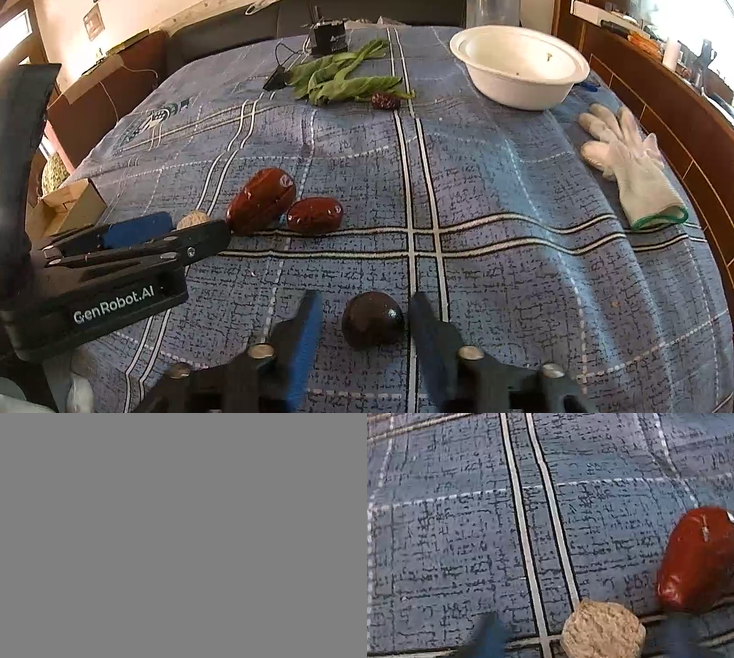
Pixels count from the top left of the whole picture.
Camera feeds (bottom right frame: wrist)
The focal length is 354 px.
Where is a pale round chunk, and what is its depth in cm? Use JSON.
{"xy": [603, 647], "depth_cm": 10.7}
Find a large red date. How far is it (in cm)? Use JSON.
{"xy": [699, 557], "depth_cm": 12.1}
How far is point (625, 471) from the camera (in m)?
0.173
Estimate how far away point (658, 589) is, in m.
0.125
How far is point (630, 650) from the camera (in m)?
0.107
